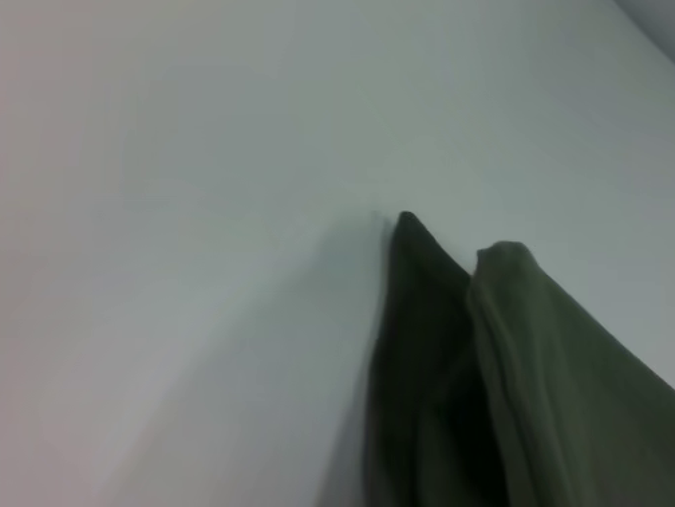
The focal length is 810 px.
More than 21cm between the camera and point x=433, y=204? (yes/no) yes
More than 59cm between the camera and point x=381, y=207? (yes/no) no
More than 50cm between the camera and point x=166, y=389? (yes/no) no
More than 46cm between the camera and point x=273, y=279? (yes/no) no
